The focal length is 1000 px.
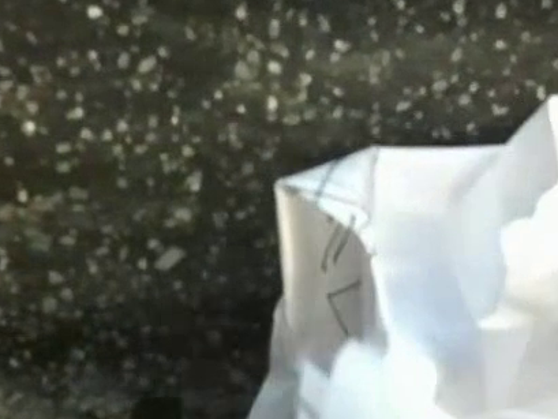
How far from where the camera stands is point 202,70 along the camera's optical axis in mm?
148

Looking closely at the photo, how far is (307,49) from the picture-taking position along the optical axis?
14.8 cm

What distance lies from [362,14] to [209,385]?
0.072 m

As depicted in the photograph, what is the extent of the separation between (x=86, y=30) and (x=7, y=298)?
4.8 centimetres

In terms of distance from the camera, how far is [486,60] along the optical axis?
15.2 centimetres

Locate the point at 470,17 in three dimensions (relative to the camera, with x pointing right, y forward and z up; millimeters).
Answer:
(28, 148, 28)

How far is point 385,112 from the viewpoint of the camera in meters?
0.155

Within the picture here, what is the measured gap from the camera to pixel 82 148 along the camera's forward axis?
152 millimetres

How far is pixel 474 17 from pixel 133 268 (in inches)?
2.60

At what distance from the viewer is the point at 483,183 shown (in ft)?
0.491

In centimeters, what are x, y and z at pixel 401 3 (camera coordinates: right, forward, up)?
(1.7, 14.6, 2.9)

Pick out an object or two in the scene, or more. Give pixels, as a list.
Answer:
- paper ball (519, 343)

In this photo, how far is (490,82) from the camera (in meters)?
0.154

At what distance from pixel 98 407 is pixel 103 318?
20 mm

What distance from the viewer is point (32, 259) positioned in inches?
6.33
